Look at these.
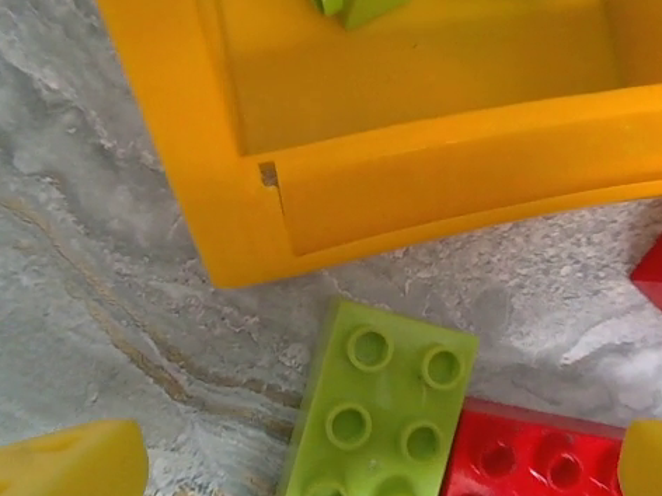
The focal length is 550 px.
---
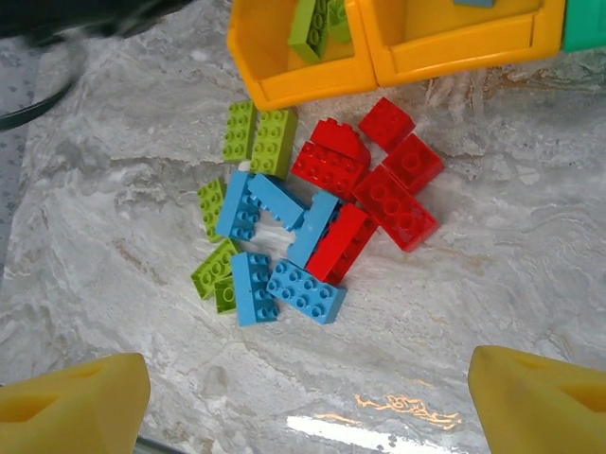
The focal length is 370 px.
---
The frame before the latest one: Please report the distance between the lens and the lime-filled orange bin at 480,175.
Approximately 9.4 cm
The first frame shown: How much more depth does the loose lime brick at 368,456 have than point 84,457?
Approximately 3.5 cm
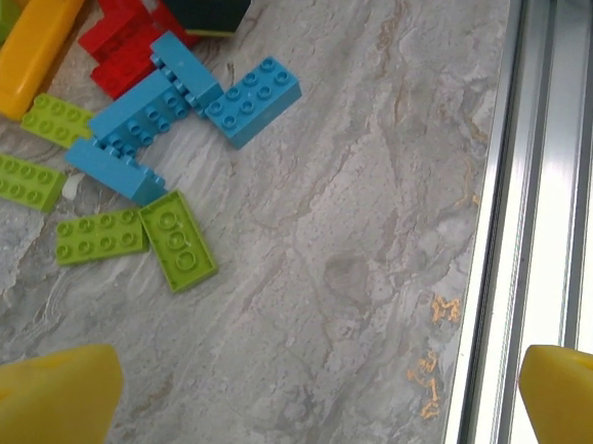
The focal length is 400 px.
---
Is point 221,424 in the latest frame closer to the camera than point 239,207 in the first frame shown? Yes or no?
No
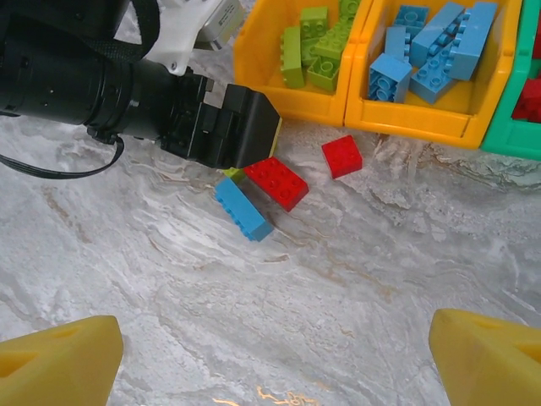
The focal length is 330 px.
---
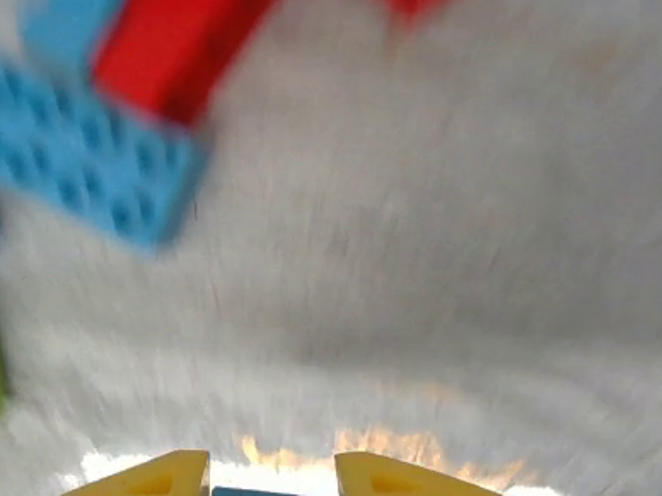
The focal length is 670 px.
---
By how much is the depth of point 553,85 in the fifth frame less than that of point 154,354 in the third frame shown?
8.8 cm
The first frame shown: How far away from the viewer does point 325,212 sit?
Approximately 9.2 cm
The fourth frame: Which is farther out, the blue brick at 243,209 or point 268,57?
Point 268,57
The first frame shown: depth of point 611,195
Approximately 10.4 cm
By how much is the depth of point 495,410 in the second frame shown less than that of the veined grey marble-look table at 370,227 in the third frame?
17.9 cm
